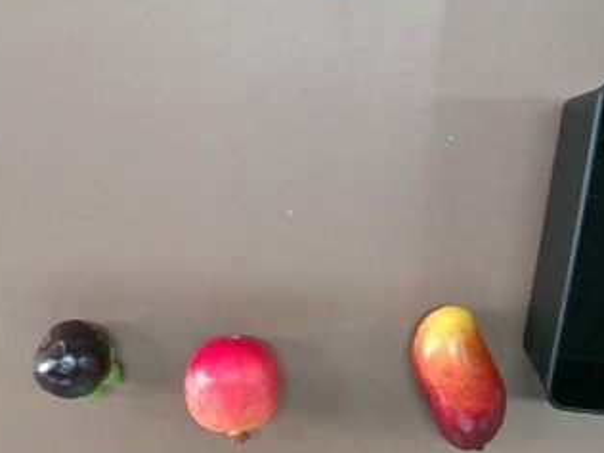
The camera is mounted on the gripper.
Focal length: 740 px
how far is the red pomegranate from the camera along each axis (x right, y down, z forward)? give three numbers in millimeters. -65, 117, 575
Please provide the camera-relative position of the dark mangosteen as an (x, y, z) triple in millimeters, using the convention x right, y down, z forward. -187, 98, 581
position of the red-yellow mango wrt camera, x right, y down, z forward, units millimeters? 113, 110, 583
